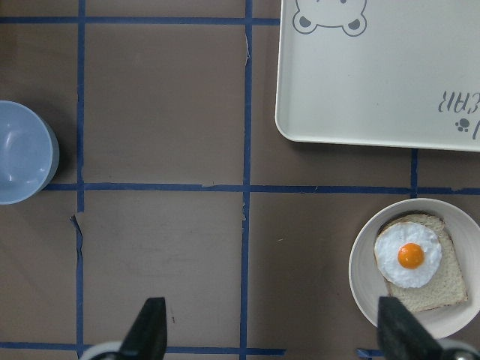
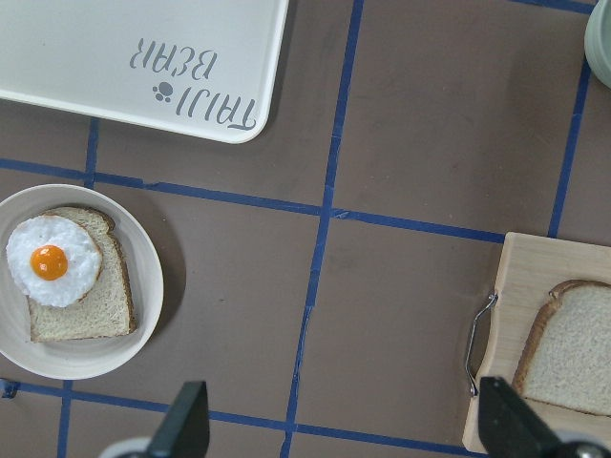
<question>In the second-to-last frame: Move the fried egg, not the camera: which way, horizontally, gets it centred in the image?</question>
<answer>Left.</answer>
